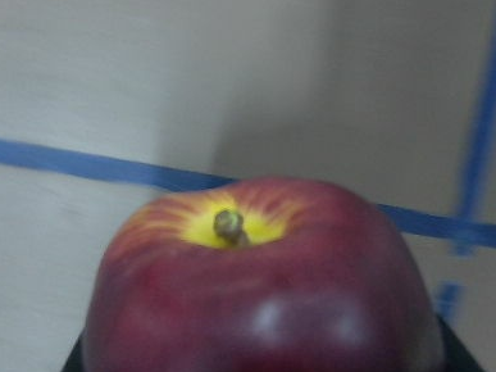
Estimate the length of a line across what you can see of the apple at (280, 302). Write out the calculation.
Physical size: about 8.8 cm
Endpoints: (90, 302), (429, 302)
Size in the image = 429 - 90 = 339 px
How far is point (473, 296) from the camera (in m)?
0.248
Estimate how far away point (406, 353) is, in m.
0.136
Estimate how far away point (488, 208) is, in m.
0.245
